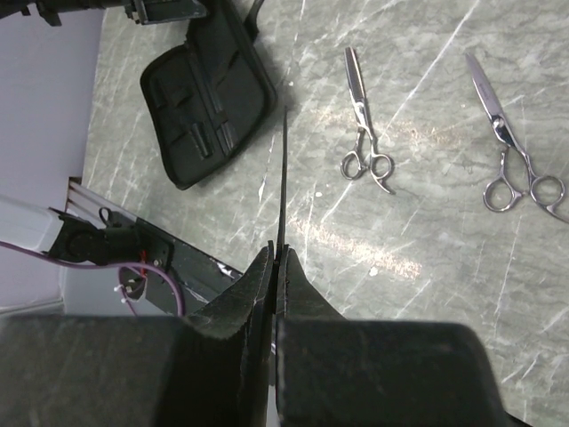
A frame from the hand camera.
### Give me the range from the camera to the spot at pixel 357,283.
A: 10.6 cm
B: 20.1 cm
C: 38.0 cm
D: 5.6 cm
C

### Give me the range from the camera to the spot at pixel 349,173.
A: 92.6 cm
B: 24.8 cm
C: 59.7 cm
D: 38.5 cm
D

### Give me the range from the camera to the spot at pixel 428,376.
A: 6.7 cm
B: 10.0 cm
C: 4.5 cm
D: 3.0 cm
D

### Give me the range from the camera to the spot at pixel 131,269.
A: 109.7 cm
B: 62.4 cm
B

